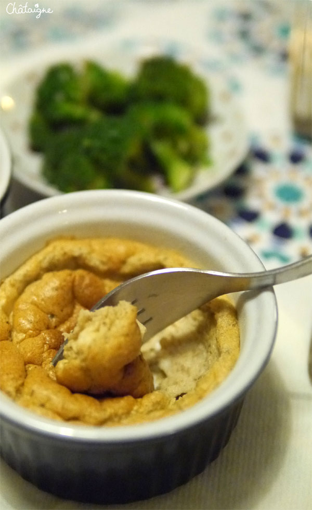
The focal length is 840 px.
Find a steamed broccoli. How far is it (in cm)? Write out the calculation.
Position in the image: (120, 125)
Edges: (28, 128), (200, 125)
Apparent size = sqrt((200 - 28)^2 + (128 - 125)^2) = 172 px
Actual size ≈ 12.0 cm
Depth = focal length * actual size / apparent size = 840 * 12.0 / 172 = 58.6 cm
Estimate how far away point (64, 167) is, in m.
0.537
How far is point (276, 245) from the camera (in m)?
0.519
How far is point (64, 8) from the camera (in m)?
0.726
